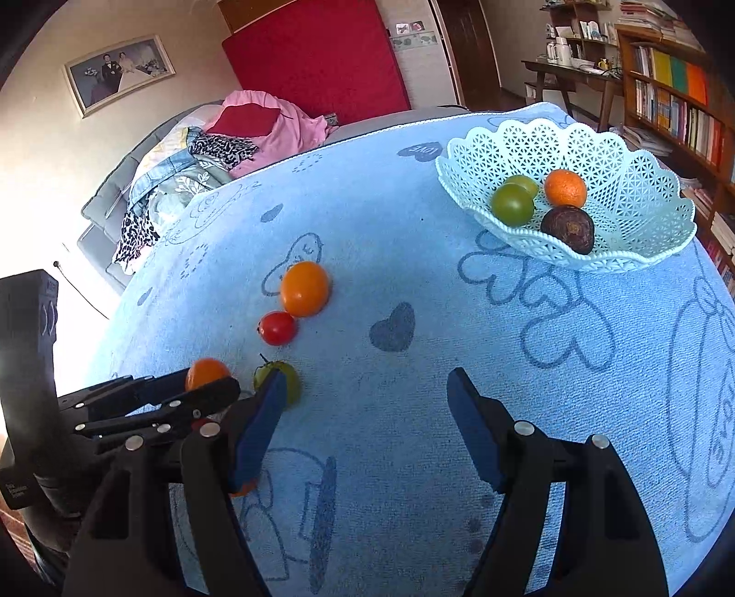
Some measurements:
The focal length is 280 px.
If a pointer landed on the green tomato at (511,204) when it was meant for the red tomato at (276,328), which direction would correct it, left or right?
left
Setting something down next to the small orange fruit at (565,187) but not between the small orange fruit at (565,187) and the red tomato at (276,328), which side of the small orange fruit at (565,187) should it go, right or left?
right
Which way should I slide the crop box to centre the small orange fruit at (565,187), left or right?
right
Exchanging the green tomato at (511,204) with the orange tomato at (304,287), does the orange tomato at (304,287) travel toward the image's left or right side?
right
